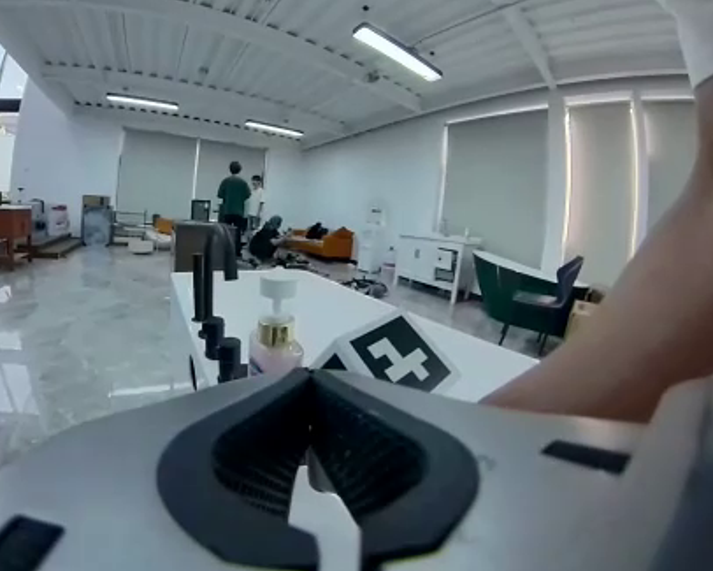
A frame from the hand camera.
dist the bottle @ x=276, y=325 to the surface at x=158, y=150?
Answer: I'd say 18.5 ft.
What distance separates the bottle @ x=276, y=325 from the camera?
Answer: Around 0.9 ft.
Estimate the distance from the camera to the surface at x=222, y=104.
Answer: I'd estimate 11.5 ft.
